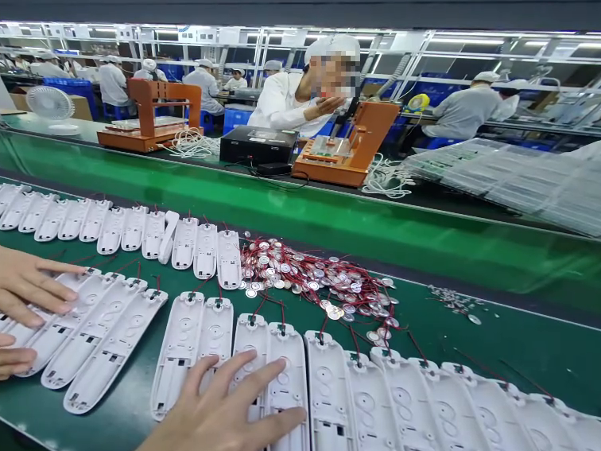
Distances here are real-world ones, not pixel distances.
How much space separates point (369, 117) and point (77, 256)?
29.89 inches

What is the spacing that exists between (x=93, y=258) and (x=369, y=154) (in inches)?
28.27

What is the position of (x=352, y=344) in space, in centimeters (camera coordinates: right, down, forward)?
(5.1, 17.7, 32.7)

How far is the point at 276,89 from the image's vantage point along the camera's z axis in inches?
39.98

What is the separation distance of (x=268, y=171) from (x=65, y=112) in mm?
867

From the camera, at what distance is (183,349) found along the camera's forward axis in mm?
259

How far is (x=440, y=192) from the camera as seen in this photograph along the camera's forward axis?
0.82m

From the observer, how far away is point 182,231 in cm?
40.0

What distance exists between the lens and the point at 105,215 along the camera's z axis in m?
0.38

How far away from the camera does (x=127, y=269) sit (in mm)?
314

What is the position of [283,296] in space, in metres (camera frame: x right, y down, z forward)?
(-0.028, 0.130, 0.364)

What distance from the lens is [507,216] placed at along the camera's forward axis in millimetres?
813

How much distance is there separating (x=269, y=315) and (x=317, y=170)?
0.56m

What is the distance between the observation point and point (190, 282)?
33.3 centimetres

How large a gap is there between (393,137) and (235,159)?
13.209 ft

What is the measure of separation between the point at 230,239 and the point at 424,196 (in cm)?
63.0

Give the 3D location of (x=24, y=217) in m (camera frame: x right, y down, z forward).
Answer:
(-0.492, -0.013, 0.326)

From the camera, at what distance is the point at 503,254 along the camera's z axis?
0.84 metres
